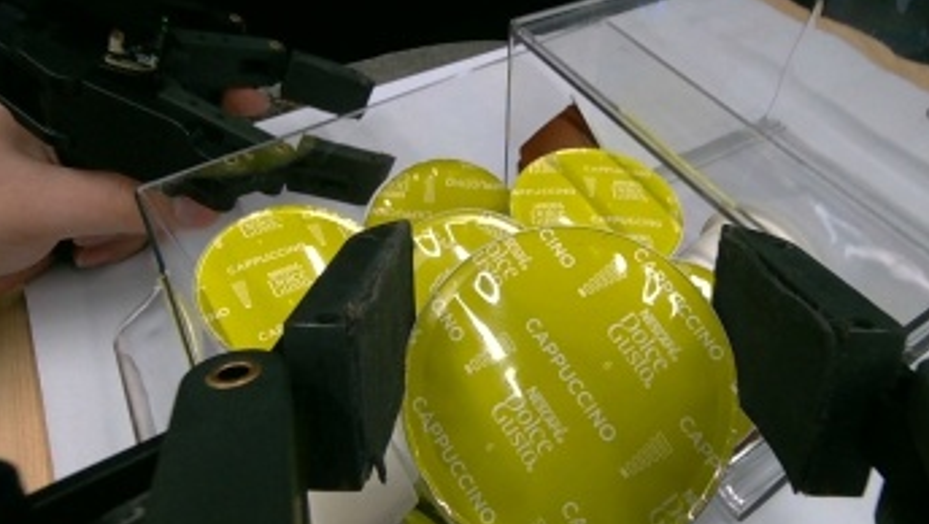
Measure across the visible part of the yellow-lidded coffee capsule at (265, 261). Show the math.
True size ≈ 4.5 cm
Endpoints: (213, 333), (306, 206)
Size in the image = √((306 - 213)² + (333 - 206)²) = 157 px
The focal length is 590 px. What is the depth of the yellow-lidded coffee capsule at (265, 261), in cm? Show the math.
Distance from the camera = focal length × true size / size in the image = 590 × 4.5 / 157 = 16.9 cm
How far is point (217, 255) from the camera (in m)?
0.160
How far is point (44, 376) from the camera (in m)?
0.232
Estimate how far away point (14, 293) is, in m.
0.258
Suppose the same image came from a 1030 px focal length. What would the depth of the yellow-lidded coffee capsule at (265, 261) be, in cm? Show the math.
Distance from the camera = focal length × true size / size in the image = 1030 × 4.5 / 157 = 29.5 cm
